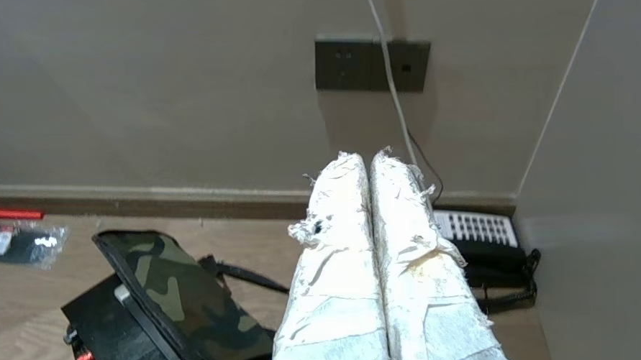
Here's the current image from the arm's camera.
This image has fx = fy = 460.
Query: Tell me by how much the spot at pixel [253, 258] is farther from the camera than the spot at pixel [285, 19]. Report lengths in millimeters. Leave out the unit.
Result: 216
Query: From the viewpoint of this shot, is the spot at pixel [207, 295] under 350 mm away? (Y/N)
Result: N
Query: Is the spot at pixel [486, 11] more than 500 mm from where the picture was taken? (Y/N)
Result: Y
